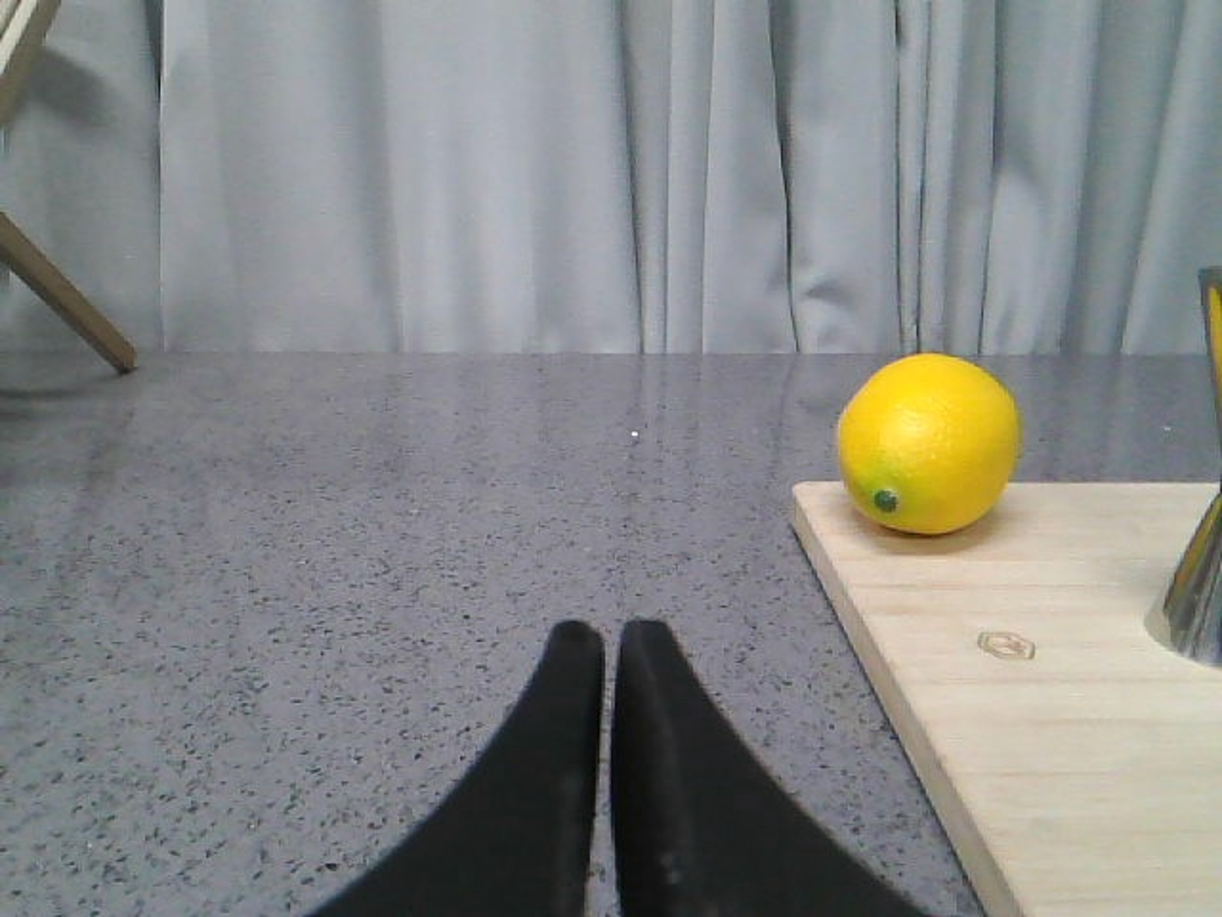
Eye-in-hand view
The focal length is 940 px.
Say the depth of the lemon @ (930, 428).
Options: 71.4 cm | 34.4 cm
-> 34.4 cm
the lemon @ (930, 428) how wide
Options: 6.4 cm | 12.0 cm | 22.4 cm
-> 6.4 cm
